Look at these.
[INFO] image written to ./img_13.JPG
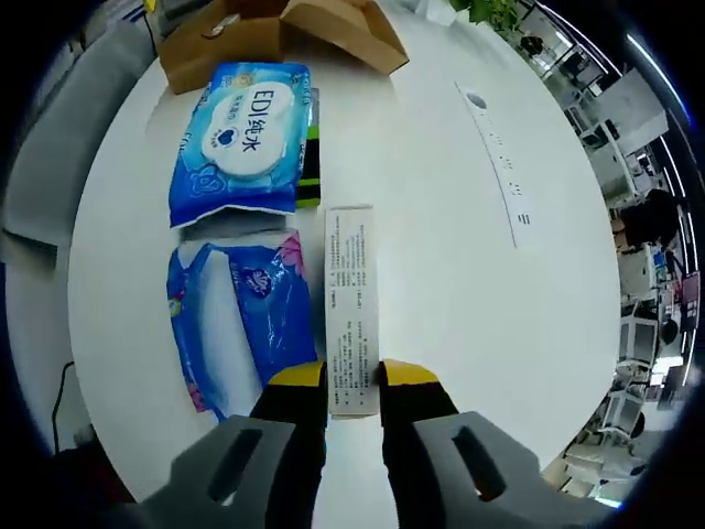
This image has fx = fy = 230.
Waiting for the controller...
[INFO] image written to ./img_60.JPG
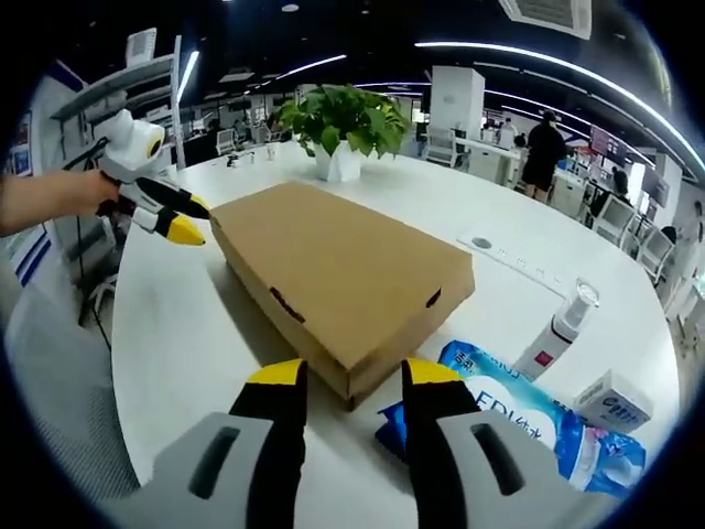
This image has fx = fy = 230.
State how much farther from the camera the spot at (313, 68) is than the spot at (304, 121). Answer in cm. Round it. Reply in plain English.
Estimated 399 cm.
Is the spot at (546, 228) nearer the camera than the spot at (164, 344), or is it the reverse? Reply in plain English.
The spot at (164, 344), I think.
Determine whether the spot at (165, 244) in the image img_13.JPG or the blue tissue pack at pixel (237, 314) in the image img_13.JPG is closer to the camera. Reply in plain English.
The blue tissue pack at pixel (237, 314) in the image img_13.JPG, I think.
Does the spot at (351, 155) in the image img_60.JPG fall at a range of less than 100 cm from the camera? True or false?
True
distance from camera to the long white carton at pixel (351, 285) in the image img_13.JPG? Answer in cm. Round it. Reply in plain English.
Somewhere near 12 cm.
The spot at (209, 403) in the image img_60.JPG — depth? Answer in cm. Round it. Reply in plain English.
Looks like 15 cm.
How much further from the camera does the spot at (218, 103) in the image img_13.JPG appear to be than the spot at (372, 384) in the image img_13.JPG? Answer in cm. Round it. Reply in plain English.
Around 5 cm deeper.
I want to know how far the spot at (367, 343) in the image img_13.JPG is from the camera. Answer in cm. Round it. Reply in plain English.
Looks like 12 cm.
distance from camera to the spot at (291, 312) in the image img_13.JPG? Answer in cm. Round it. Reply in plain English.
The camera is 12 cm from the spot at (291, 312) in the image img_13.JPG.
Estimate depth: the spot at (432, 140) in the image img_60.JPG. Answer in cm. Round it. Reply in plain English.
Somewhere near 285 cm.
